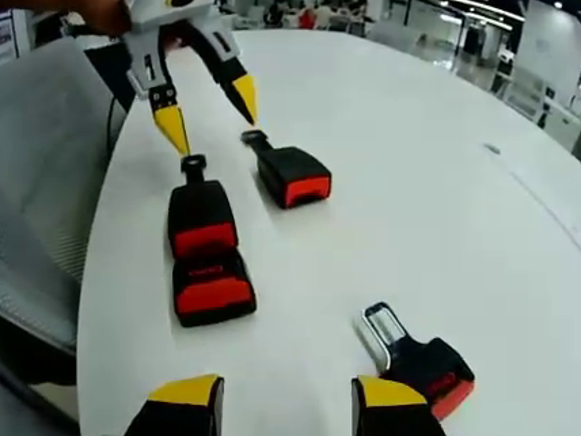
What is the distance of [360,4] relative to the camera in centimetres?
405.8

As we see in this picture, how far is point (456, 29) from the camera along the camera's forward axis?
341.4 cm

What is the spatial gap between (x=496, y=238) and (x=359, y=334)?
0.668 ft

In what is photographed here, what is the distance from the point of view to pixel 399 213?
10.58 inches

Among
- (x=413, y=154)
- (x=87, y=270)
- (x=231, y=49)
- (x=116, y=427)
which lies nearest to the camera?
(x=116, y=427)

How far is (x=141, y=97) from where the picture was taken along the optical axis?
21.6 cm

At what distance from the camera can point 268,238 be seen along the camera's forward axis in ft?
0.770

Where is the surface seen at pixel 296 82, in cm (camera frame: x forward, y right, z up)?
(56.5, 1.5, 28.9)

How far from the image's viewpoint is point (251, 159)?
32.2 cm

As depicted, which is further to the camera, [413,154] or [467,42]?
[467,42]

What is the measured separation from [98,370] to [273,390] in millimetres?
117

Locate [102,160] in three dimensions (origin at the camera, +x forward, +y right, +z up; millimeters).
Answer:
(330, -256, 84)

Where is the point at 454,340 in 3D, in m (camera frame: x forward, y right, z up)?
(0.172, 0.121, -0.086)

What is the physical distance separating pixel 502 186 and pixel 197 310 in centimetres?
42.1

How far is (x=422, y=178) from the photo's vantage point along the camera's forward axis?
320mm

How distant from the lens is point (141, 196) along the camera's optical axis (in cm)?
26.6

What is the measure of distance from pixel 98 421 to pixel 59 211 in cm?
20.4

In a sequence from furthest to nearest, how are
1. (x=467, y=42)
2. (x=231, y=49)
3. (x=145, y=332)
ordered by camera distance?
(x=467, y=42) > (x=231, y=49) > (x=145, y=332)

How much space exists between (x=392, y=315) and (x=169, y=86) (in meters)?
0.257

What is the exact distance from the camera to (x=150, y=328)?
0.548 ft

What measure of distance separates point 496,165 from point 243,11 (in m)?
5.469

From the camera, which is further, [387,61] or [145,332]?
[387,61]

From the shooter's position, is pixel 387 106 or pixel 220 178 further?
pixel 387 106
